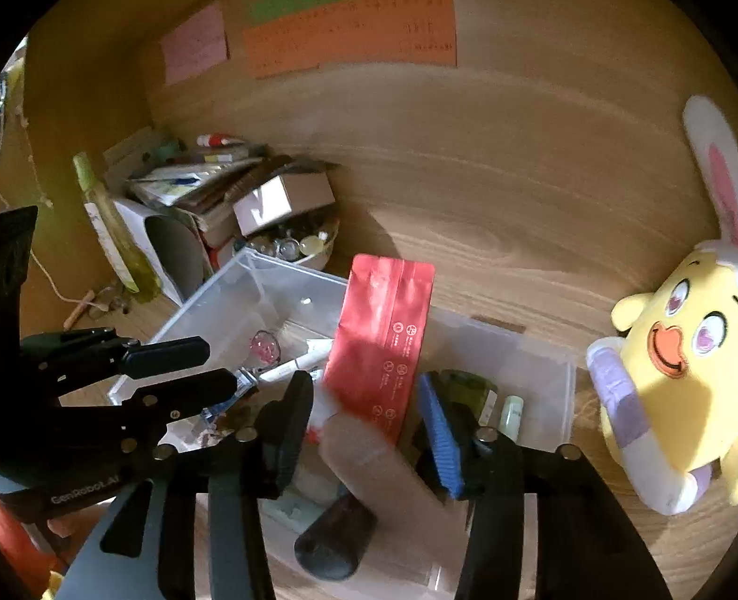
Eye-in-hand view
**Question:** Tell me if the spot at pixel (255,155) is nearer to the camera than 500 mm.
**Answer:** yes

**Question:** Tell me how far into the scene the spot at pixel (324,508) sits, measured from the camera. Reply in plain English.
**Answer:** Estimated at 143 mm.

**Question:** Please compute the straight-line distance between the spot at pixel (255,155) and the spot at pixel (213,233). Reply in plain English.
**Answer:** I'd say 98 mm.

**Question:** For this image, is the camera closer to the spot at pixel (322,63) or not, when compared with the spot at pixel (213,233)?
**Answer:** yes

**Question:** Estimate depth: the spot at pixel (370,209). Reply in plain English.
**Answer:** Somewhere near 279 mm.

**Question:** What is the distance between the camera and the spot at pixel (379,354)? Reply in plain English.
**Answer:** Maybe 168 mm.

